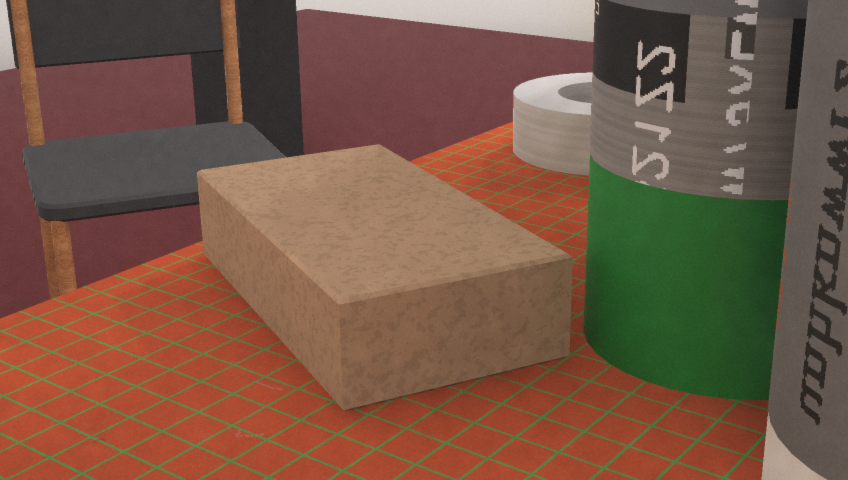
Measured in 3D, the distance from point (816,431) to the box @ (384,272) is 9 cm.
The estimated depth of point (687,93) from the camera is 21 cm.
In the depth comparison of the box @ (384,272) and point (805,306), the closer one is point (805,306).
